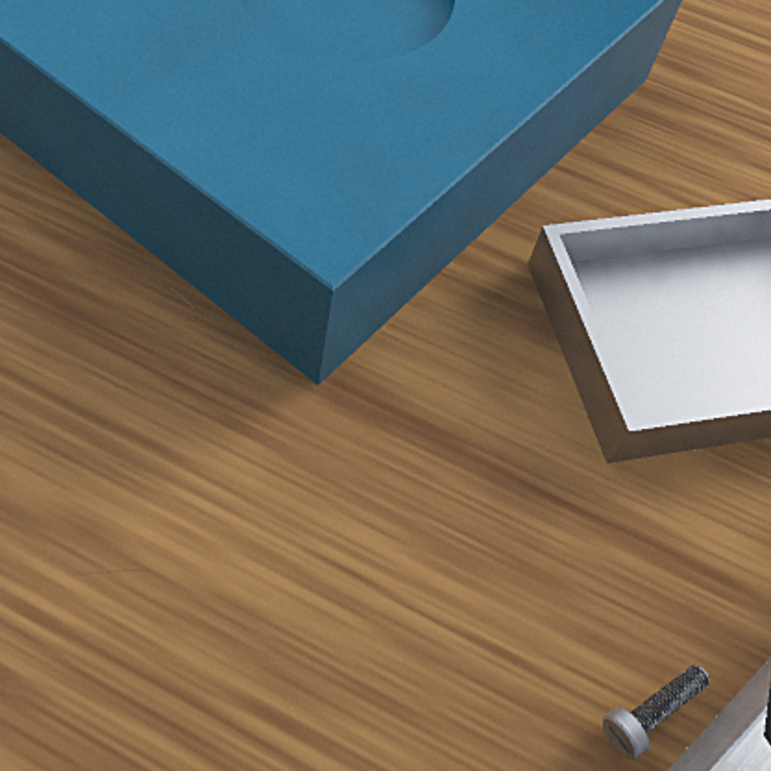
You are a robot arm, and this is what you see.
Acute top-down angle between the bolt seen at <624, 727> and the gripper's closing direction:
31°
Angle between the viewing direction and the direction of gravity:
32°
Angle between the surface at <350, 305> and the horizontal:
90°
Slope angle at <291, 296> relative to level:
90°
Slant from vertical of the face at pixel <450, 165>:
90°
